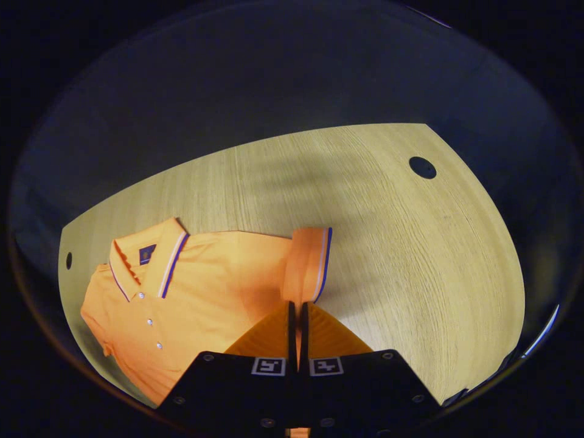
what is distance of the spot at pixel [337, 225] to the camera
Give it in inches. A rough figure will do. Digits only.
9
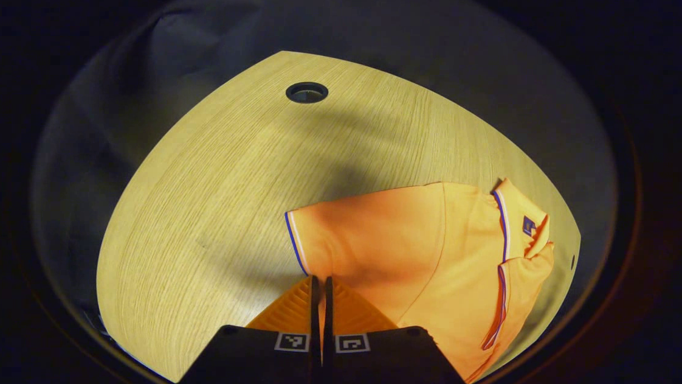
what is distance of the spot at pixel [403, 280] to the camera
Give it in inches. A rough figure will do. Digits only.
5
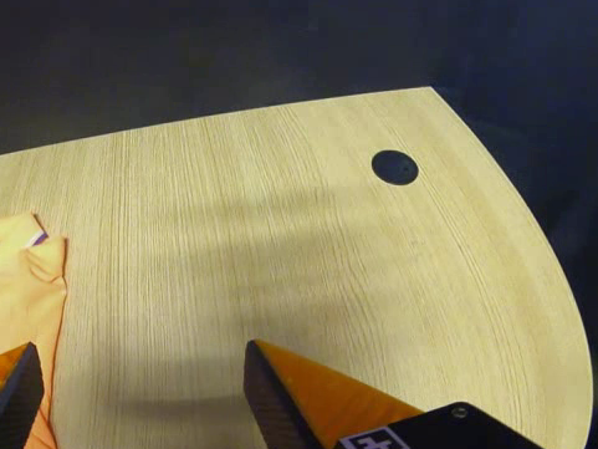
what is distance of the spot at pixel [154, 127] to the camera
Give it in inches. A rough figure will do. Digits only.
19
